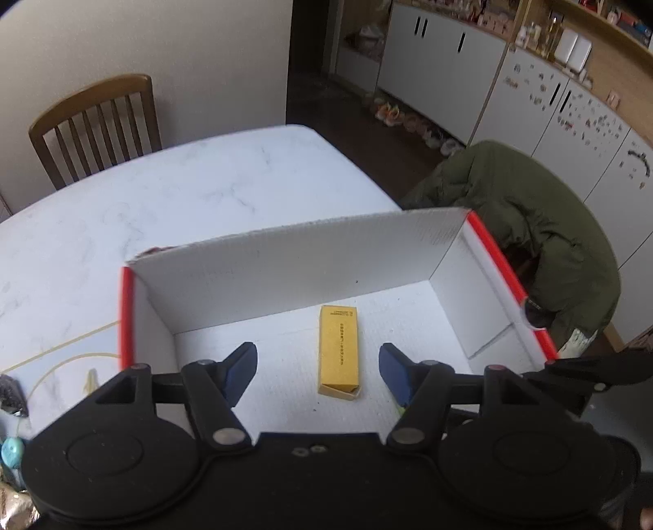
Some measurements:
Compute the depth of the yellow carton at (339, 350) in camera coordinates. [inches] approx. 9.3 inches
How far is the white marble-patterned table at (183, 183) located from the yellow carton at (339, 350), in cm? approx. 31.3 centimeters
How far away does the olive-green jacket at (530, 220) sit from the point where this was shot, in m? approx. 0.524 meters
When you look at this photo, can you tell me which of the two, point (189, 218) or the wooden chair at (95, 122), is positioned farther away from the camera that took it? the wooden chair at (95, 122)
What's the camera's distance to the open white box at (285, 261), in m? approx. 0.228 meters
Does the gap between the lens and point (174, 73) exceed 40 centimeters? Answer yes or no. yes
